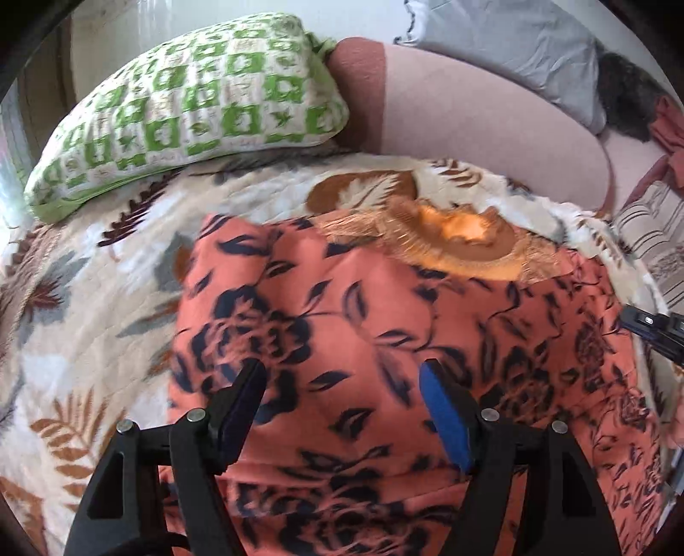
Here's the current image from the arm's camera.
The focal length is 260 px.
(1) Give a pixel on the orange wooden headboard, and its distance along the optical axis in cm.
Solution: I don't see an orange wooden headboard.
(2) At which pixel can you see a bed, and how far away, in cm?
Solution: (491,141), 36.6 centimeters
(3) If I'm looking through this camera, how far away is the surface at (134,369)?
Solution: Somewhere near 16.0 centimeters.
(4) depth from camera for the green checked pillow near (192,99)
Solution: The camera is 22.3 centimeters from the green checked pillow near (192,99).
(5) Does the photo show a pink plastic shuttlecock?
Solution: Nope
